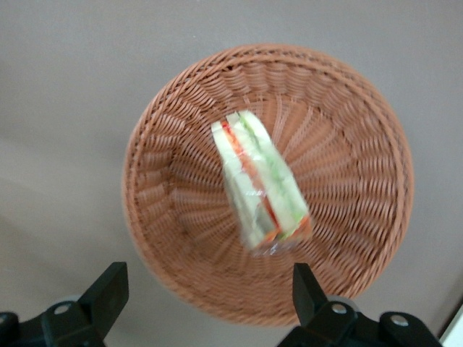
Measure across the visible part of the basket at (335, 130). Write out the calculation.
True size ≈ 29.0 cm
Edges: (134, 240), (399, 125)
Size in the image = √((399 − 134)² + (240 − 125)²) = 289 px
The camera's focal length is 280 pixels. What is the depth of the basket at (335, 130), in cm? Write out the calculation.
Depth = focal length × true size ÷ size in the image = 280 × 29.0 ÷ 289 = 28.1 cm
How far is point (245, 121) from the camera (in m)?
0.29
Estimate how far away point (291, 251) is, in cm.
33.4
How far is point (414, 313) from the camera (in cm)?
35.0
